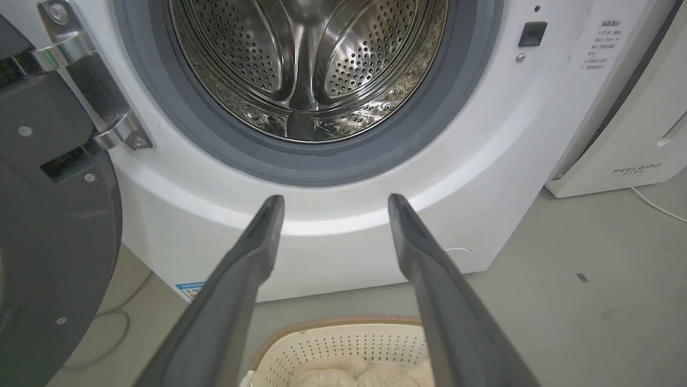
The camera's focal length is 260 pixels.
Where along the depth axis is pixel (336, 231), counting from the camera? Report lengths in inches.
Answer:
15.5 inches
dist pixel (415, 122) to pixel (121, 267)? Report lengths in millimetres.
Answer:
750 millimetres
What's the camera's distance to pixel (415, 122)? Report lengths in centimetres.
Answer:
32.4 centimetres
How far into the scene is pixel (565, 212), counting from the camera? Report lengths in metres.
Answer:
0.670 metres
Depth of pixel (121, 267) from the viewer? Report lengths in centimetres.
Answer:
62.9 centimetres
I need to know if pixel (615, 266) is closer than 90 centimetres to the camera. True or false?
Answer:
true
